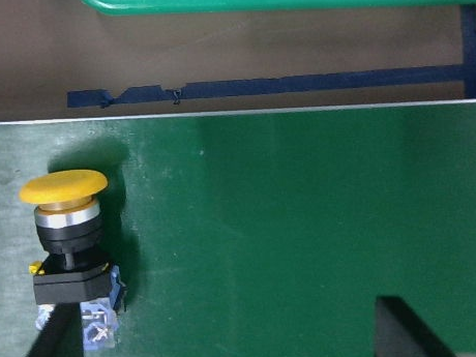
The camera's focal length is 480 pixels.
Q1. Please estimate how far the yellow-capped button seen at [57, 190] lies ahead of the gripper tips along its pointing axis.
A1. 5.7 centimeters.

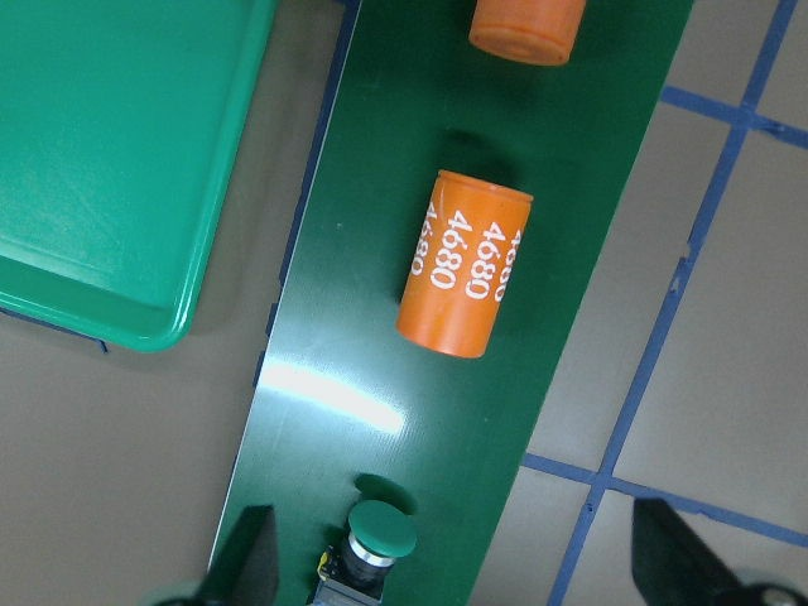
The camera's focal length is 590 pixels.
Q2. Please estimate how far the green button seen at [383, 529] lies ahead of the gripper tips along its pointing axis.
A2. 14.7 centimeters.

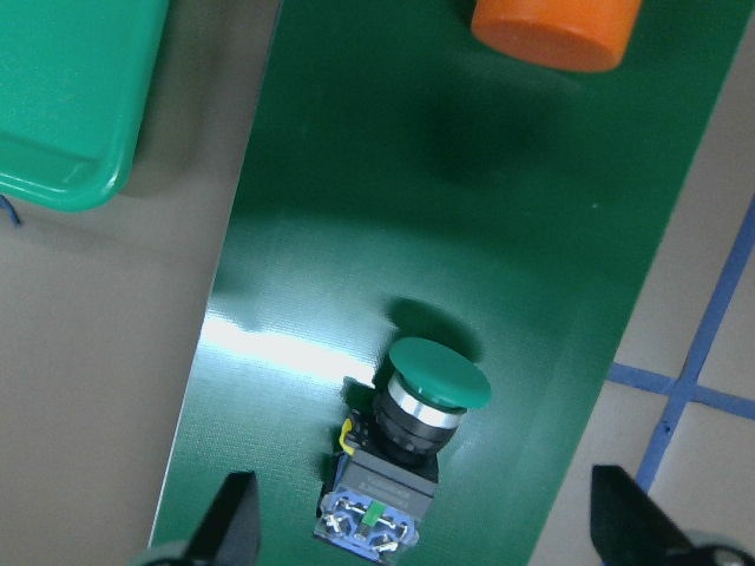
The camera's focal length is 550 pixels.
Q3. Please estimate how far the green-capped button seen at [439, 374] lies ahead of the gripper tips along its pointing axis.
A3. 2.6 centimeters.

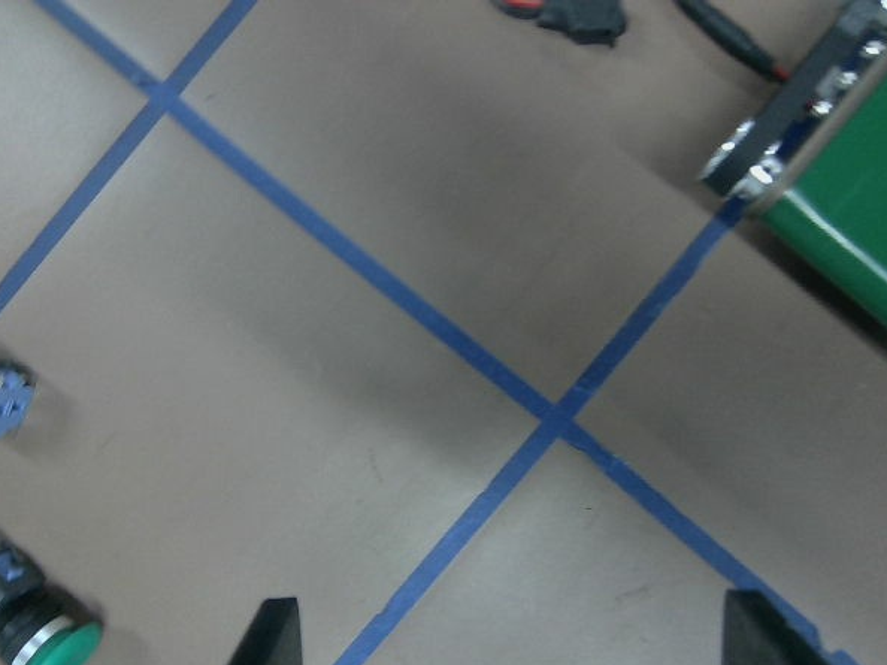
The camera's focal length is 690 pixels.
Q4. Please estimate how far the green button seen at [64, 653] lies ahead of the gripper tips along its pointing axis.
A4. 12.3 centimeters.

